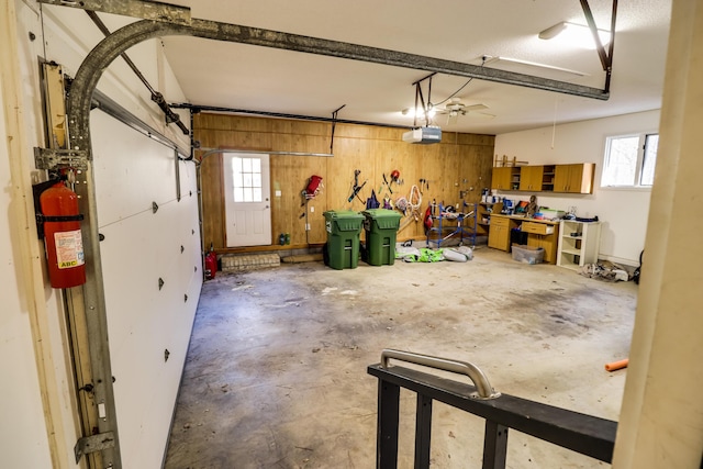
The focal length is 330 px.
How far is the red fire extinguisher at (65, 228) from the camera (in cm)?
96.6
